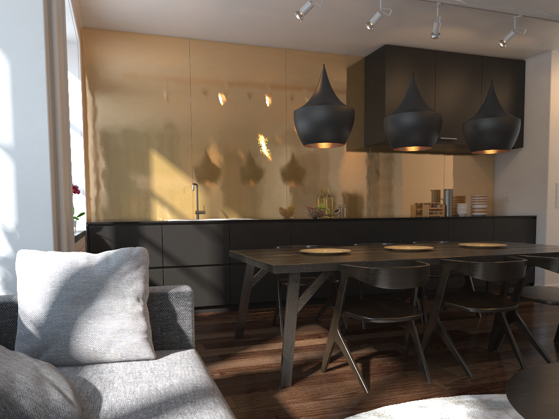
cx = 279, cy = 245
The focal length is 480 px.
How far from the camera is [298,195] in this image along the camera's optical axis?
557 cm

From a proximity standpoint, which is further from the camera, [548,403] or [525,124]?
[525,124]

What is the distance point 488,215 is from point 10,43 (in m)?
5.93

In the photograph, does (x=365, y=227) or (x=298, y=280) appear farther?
(x=365, y=227)

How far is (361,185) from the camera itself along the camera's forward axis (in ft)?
19.1

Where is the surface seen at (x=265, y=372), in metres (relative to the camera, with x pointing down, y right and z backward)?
(0.76, -0.09, -2.90)

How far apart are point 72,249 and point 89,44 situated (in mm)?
2719

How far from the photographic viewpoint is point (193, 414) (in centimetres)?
130

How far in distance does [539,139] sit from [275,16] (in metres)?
3.48

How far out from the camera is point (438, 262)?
2.95m

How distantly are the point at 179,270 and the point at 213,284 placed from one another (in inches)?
13.9

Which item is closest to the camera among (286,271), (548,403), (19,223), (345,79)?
(548,403)

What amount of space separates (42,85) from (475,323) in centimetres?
362

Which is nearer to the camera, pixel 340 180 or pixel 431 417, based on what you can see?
pixel 431 417

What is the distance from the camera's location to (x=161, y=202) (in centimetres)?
509

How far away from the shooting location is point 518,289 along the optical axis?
10.4ft

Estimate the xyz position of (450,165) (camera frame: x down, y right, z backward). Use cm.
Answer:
(-103, 220, -622)

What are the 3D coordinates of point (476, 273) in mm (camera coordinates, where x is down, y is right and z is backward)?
(156, 1131, -2766)

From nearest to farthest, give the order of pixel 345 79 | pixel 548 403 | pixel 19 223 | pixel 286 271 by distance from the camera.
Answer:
1. pixel 548 403
2. pixel 19 223
3. pixel 286 271
4. pixel 345 79

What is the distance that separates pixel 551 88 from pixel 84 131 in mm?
5193

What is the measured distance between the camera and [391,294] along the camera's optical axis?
529 centimetres

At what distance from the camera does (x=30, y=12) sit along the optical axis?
209cm

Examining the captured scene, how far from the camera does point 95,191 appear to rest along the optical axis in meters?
4.87
